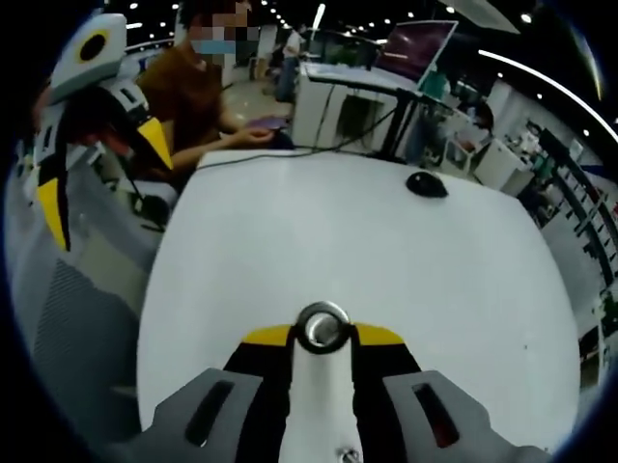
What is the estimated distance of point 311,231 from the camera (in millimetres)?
277

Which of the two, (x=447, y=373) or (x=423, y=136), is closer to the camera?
(x=447, y=373)

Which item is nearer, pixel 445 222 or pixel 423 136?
pixel 445 222

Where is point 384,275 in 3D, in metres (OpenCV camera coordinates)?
(0.088, 0.051, 0.250)

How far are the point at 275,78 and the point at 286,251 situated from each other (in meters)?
4.263

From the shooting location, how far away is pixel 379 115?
5.438 ft

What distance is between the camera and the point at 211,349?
16.3 centimetres

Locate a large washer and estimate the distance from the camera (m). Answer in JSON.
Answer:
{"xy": [323, 326], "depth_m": 0.128}

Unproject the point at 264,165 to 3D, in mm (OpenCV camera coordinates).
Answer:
(-97, -132, 360)

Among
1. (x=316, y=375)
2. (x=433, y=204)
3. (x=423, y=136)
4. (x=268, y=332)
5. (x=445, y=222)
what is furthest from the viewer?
(x=423, y=136)

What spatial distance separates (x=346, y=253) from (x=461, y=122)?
2013 millimetres

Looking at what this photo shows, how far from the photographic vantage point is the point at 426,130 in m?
1.521

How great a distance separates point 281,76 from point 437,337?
3825 millimetres

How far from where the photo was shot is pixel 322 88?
1.498 meters

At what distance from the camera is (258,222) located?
27.4cm

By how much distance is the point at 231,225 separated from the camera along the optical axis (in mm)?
263

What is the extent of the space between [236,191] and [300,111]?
1832mm

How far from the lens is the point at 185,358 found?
149mm
